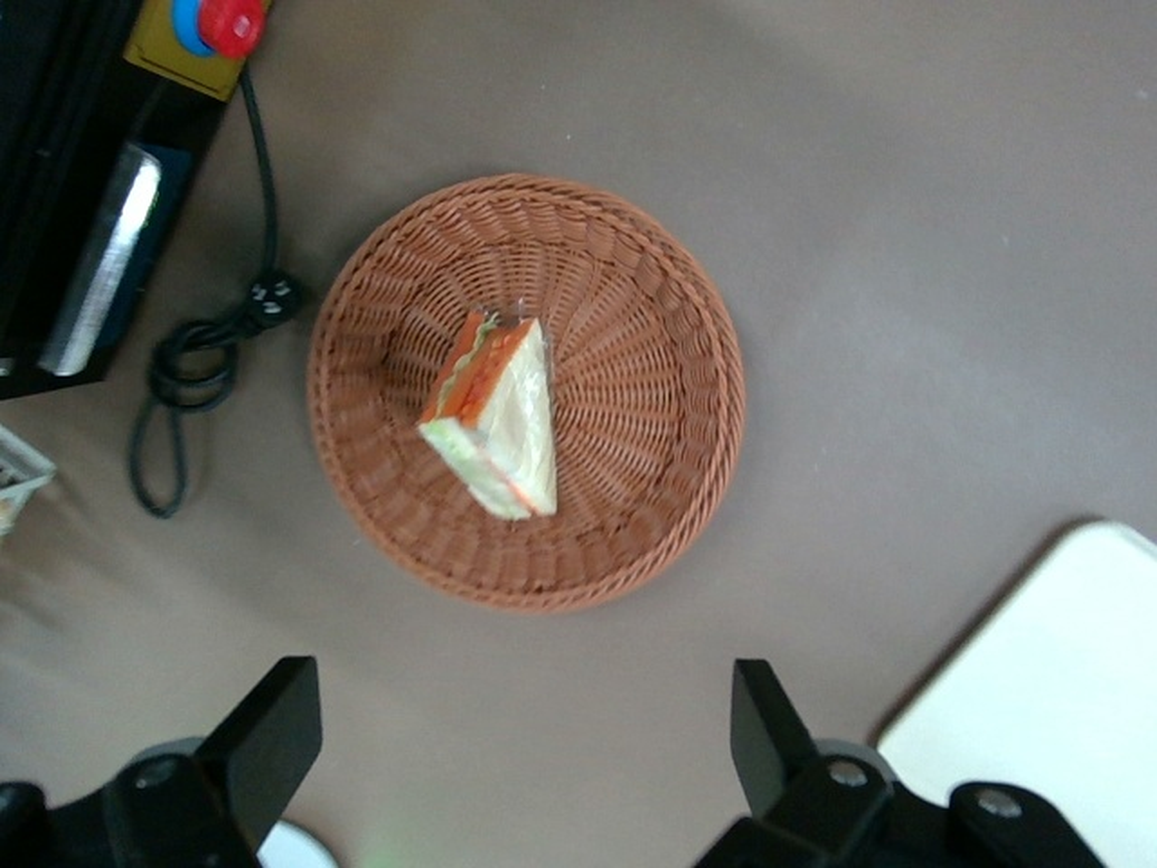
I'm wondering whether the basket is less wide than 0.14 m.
No
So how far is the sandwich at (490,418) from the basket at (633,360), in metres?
0.135 m
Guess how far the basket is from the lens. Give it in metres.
0.489 m
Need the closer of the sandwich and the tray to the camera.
The sandwich
